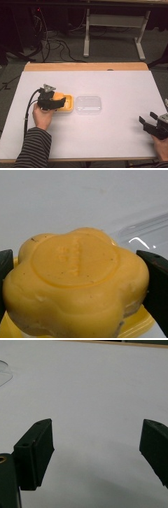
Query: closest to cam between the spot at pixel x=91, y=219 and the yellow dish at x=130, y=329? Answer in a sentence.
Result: The nearer to the camera, of the spot at pixel x=91, y=219 and the yellow dish at x=130, y=329, is the yellow dish at x=130, y=329.
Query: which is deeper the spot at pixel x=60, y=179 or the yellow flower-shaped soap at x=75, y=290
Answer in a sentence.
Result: When the spot at pixel x=60, y=179 and the yellow flower-shaped soap at x=75, y=290 are compared by camera distance, the farther is the spot at pixel x=60, y=179.
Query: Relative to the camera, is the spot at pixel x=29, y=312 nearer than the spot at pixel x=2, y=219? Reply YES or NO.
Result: YES
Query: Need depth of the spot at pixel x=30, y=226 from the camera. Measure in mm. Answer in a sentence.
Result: The spot at pixel x=30, y=226 sits 209 mm from the camera.
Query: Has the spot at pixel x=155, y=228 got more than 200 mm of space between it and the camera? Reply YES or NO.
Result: YES
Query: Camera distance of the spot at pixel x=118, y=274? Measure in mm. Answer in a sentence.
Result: Measured from the camera, the spot at pixel x=118, y=274 is 74 mm away.
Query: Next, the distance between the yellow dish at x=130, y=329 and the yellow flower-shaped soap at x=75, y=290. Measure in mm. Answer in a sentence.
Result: Measured in 3D, the distance from the yellow dish at x=130, y=329 to the yellow flower-shaped soap at x=75, y=290 is 86 mm.
